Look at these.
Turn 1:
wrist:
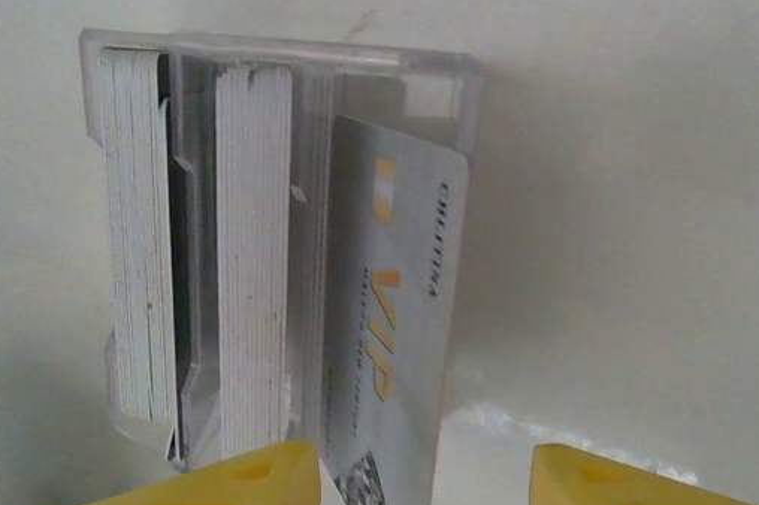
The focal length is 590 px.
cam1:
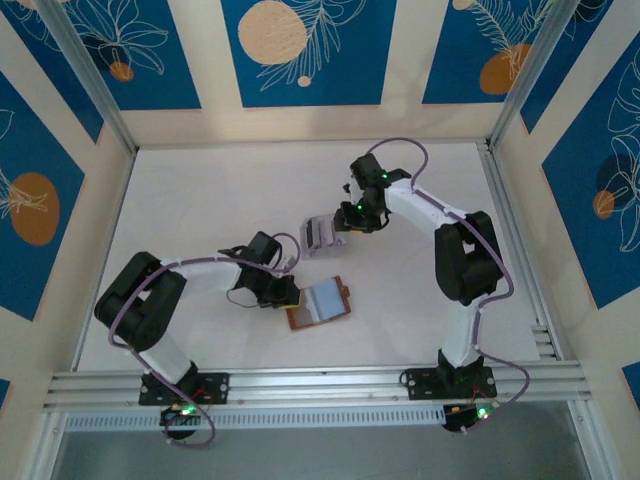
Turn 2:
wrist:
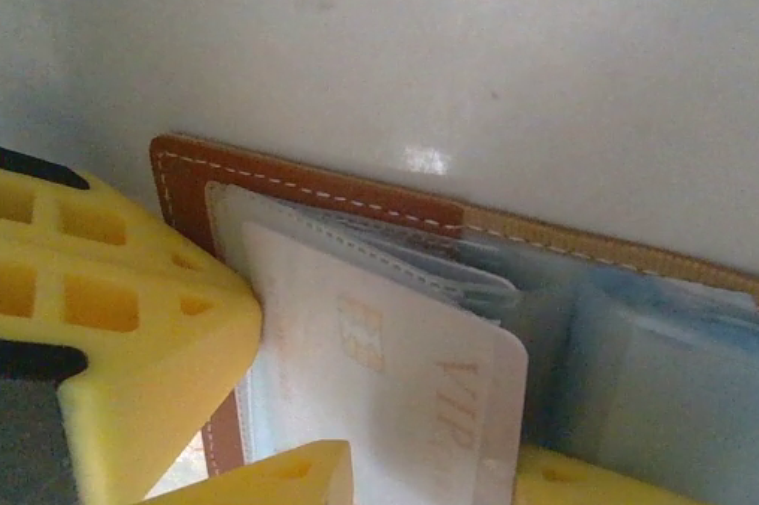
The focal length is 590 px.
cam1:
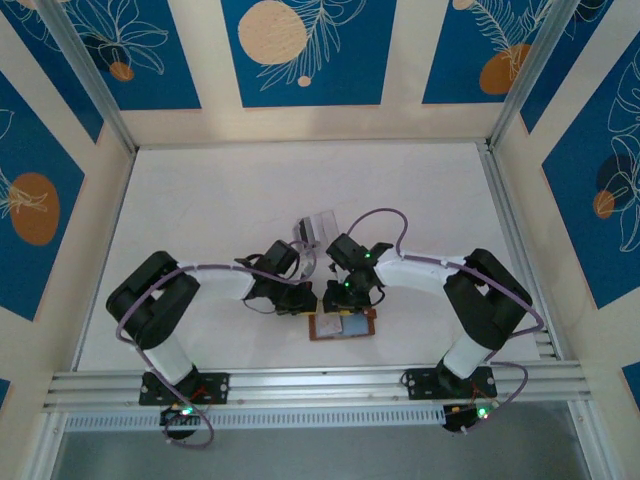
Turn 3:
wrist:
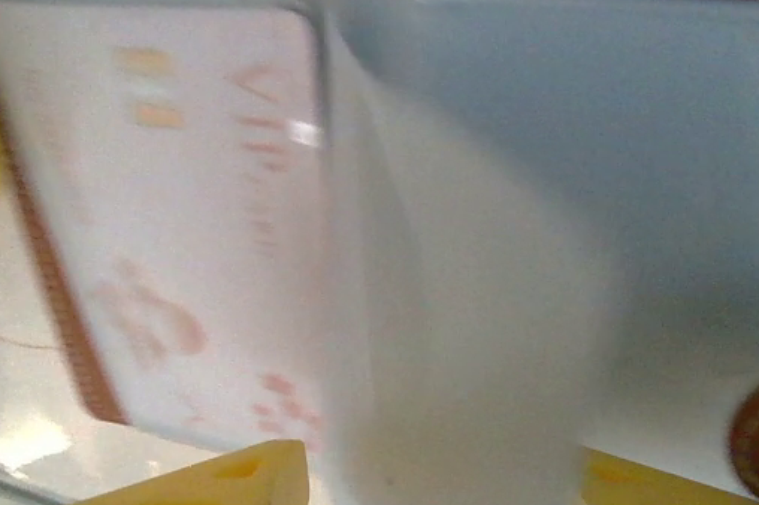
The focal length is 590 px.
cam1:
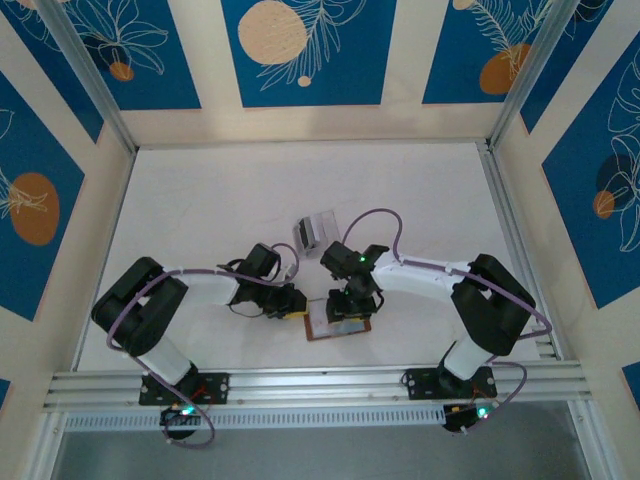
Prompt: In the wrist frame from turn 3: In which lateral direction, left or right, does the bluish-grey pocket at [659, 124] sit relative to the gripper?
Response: right

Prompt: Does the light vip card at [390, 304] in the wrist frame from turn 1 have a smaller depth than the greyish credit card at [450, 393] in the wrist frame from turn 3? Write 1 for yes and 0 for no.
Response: 0

